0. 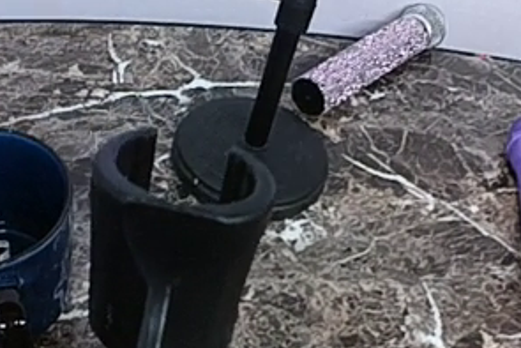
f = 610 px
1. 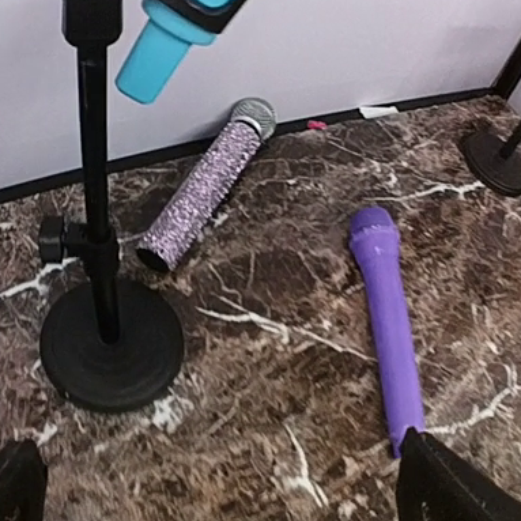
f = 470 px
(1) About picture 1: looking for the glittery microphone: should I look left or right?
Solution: Left.
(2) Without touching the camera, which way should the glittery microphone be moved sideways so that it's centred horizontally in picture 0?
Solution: Left.
